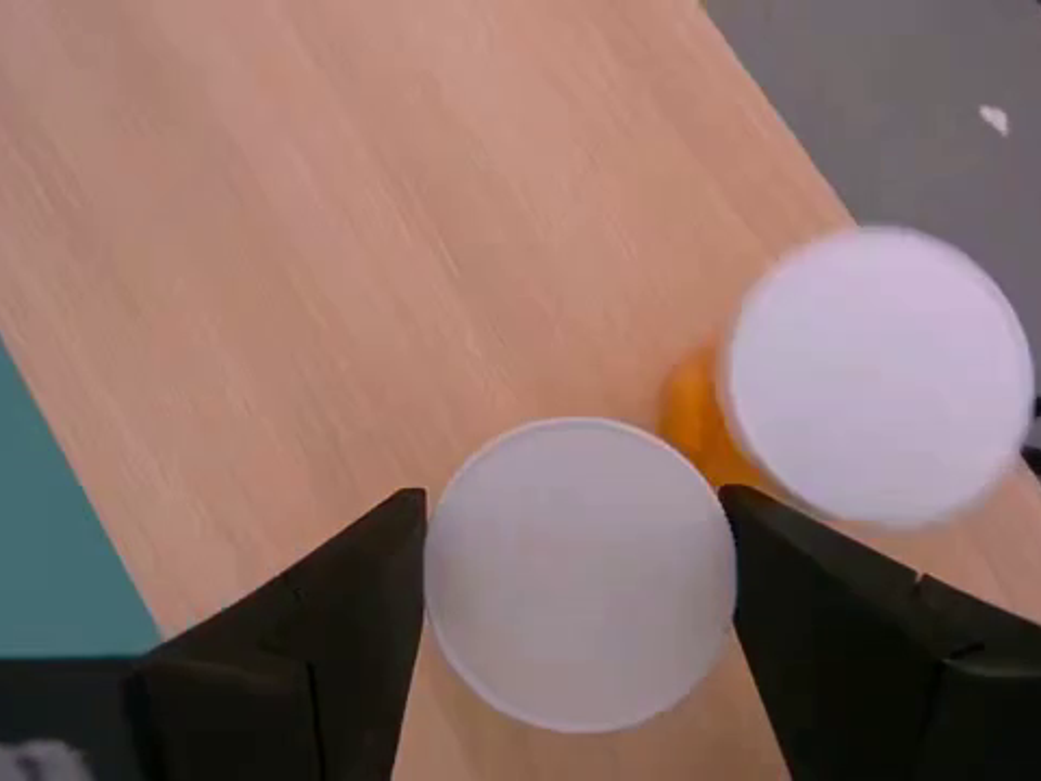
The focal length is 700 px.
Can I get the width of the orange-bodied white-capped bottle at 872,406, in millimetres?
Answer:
approx. 42 millimetres
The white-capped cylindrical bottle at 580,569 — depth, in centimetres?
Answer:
approx. 10 centimetres
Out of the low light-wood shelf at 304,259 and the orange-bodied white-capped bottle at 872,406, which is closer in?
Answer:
the orange-bodied white-capped bottle
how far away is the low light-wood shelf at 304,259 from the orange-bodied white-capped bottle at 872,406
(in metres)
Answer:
approx. 0.12 metres
